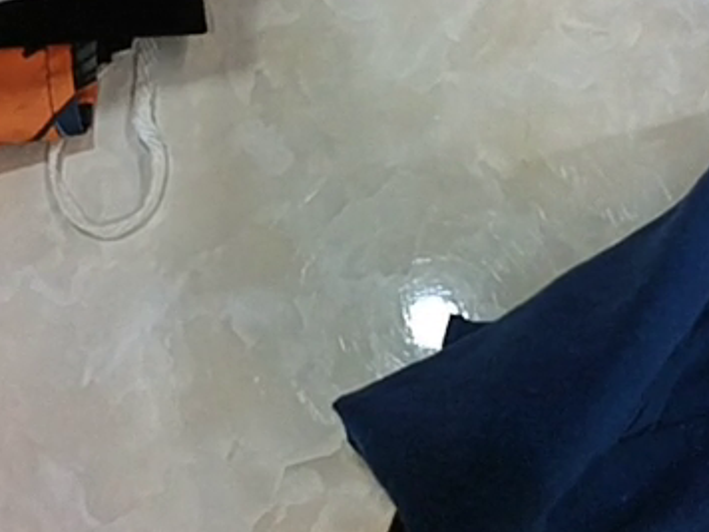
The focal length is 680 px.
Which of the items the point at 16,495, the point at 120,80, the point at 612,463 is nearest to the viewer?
the point at 612,463

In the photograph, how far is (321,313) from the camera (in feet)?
0.711

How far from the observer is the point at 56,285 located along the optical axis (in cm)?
22.7

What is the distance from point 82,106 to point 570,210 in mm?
179

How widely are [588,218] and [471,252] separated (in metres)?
0.042

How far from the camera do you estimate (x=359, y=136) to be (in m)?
0.230

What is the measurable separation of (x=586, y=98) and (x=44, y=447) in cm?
22.6

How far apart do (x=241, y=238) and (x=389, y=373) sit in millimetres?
66

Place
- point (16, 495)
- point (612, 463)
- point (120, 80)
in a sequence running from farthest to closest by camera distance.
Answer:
point (120, 80) → point (16, 495) → point (612, 463)

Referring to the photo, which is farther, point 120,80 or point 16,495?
point 120,80

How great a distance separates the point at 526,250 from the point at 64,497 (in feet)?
0.579

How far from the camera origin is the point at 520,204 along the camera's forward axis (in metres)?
0.219

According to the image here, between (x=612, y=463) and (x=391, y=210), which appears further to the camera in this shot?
(x=391, y=210)

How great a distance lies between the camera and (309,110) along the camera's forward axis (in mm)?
234

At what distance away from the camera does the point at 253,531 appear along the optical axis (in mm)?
202

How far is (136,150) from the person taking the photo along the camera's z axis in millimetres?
237

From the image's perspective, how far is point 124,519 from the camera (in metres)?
0.206

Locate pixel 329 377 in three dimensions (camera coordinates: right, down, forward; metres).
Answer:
(-0.008, 0.035, 0.212)

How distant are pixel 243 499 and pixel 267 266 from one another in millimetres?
76

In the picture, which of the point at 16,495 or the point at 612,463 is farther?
the point at 16,495

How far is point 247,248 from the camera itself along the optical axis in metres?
0.224

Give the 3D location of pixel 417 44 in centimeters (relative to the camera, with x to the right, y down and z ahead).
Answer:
(2.2, -8.0, 23.7)

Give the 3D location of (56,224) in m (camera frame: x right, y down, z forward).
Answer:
(-0.109, -0.013, 0.233)
